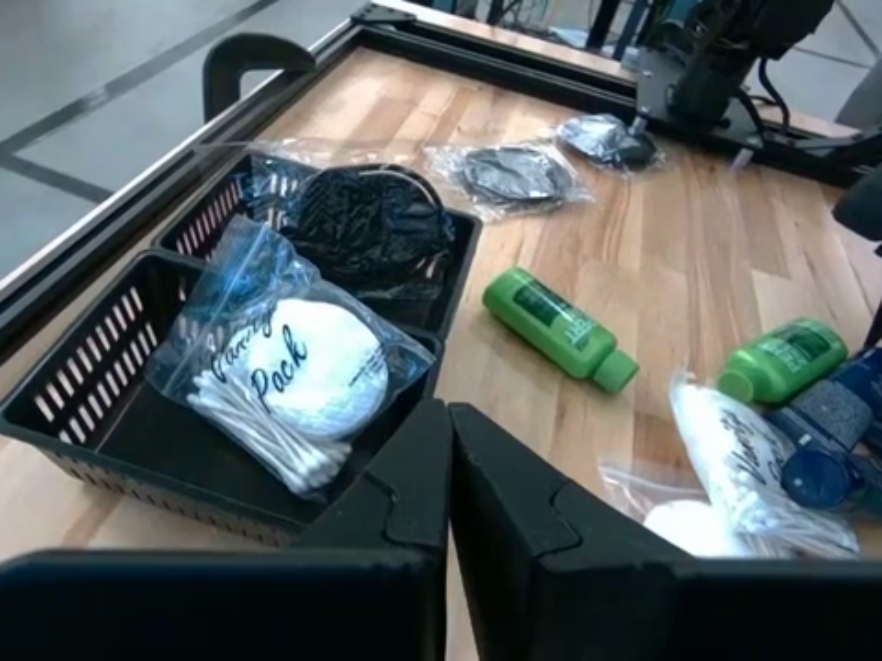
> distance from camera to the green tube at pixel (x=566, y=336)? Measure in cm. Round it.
35 cm
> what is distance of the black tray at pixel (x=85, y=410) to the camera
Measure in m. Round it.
0.27 m
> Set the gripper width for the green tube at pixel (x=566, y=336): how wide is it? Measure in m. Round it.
0.03 m
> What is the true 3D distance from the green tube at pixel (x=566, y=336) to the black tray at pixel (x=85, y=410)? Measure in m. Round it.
0.26 m
